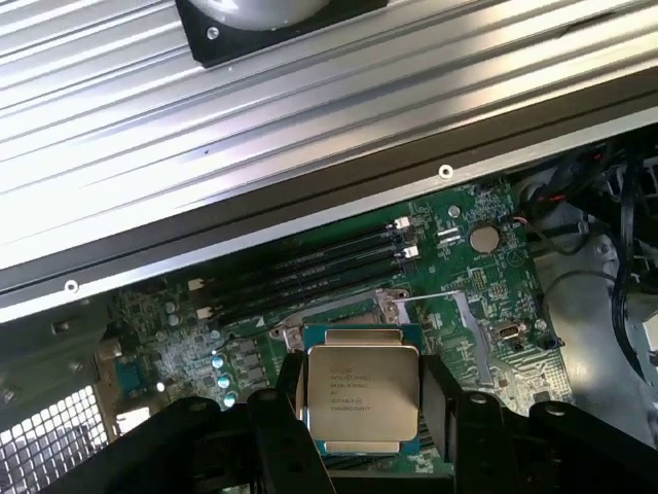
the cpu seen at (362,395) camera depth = 0.14 metres.
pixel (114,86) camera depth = 0.32 metres.
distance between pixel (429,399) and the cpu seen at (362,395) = 0.02 metres.
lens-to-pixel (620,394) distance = 0.30 metres.
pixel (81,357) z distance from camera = 0.23 metres.
